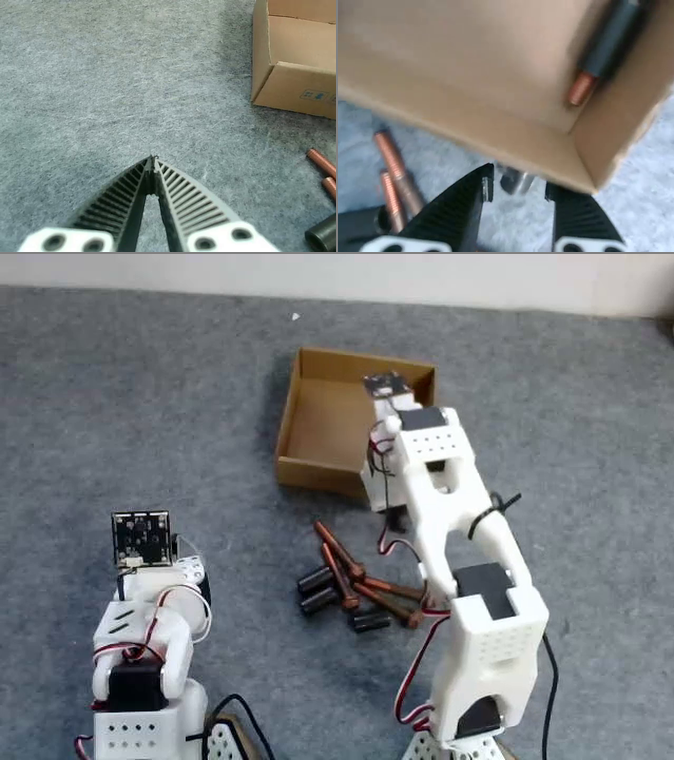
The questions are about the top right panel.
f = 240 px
the box at [469, 78] depth value = 126mm
viewer distance to the surface at [487, 59] = 122mm
deeper of the surface at [343, 89] and the surface at [549, 113] = the surface at [549, 113]
range the surface at [492, 139] to the box at [469, 78] = 47mm
